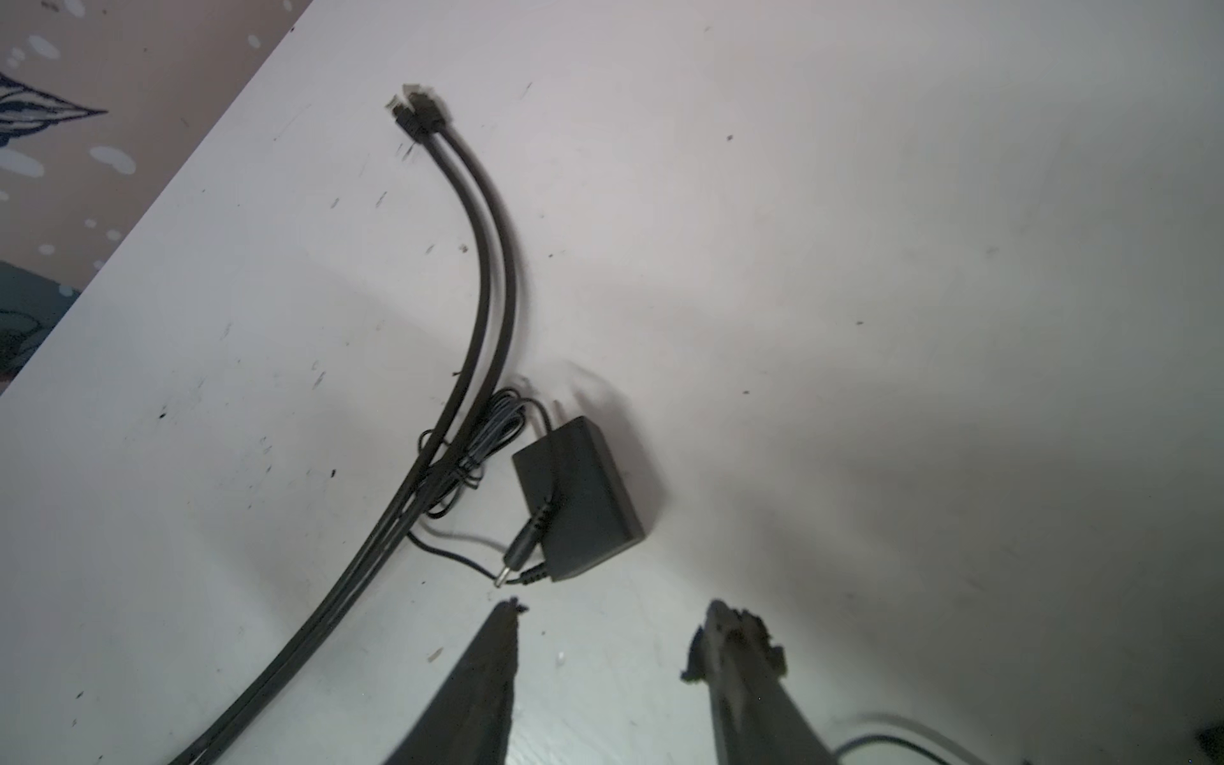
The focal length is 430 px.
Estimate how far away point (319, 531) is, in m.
0.22
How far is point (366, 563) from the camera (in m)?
0.19
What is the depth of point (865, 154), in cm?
20.1
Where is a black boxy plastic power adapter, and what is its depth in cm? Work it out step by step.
Position in the image: (593, 530)
Endpoints: (545, 435), (600, 562)
Size in the image = √((600 − 545)² + (562 − 435)²) = 138 px
Physical size ≈ 4.9 cm
Distance from the camera = focal length × physical size ÷ size in the image = 430 × 4.9 ÷ 138 = 15.3 cm
